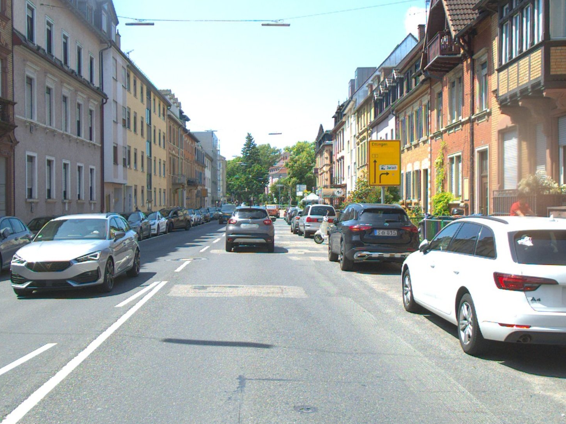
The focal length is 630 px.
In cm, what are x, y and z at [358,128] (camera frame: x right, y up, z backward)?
(744, 791, -6245)

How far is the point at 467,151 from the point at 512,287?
21.0 metres

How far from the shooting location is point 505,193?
768 inches

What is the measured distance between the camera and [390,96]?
46403 millimetres

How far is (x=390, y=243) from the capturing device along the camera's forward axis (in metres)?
15.2

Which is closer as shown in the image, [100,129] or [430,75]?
[430,75]

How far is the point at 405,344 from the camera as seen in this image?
24.2 feet

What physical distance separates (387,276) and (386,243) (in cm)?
91

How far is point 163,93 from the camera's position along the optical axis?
6726 centimetres

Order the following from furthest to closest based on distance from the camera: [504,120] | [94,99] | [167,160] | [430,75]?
[167,160], [94,99], [430,75], [504,120]

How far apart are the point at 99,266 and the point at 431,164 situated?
24.3m

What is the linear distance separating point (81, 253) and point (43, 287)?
2.94ft

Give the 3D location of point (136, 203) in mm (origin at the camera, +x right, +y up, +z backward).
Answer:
(-11828, 659, -50186)

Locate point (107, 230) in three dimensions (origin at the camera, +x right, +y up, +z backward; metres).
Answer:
(-3.79, -0.39, -13.45)

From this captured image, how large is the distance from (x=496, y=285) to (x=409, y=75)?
34.3 m

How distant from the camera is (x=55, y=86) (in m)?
30.7

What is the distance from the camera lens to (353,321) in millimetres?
8771

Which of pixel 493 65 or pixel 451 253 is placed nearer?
pixel 451 253

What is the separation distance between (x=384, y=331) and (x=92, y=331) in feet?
12.5

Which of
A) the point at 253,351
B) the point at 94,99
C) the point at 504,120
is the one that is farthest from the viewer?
the point at 94,99

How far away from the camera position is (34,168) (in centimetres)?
2791

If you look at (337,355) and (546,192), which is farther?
(546,192)

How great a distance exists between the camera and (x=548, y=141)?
18.9 meters
